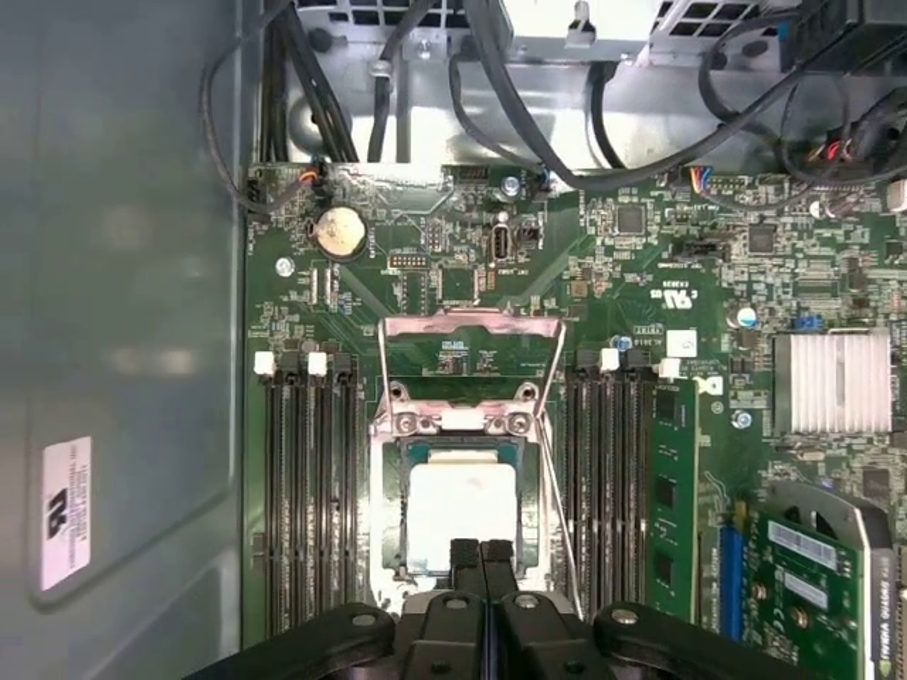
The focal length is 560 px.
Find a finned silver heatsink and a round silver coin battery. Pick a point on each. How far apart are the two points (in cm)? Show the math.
Finned silver heatsink: pixel (834, 380), depth ≈ 23.4 cm
Round silver coin battery: pixel (340, 230), depth ≈ 23.0 cm
Gap across the image ≈ 21.5 cm
Depth gap = 23.4 - 23.0 = 0.4 cm
Total distance = √(gap across the image² + depth gap²) = √(21.5² + 0.4²) = 21.5 cm
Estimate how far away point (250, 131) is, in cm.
23.9
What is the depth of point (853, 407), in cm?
23.4
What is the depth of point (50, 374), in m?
0.12
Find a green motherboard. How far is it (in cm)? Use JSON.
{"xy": [610, 285], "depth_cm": 24.0}
